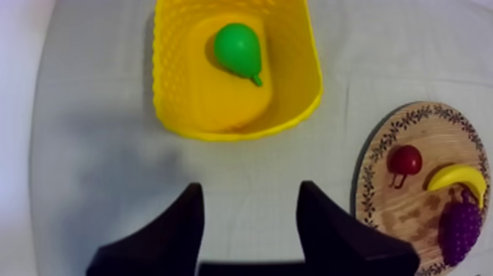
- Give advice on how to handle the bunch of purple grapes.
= Grip it gently around its widest part and lift it slowly so it doesn't knock the fruit beside it.
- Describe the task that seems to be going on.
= The gripper seems to be moving toy fruit between a container and a round wooden board.
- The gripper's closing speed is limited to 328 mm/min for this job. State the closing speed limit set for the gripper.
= The gripper's closing speed is limited to 328 mm/min.
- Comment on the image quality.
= Soft and slightly blurry
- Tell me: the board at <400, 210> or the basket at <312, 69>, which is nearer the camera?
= basket
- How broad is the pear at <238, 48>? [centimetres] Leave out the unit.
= 6.5
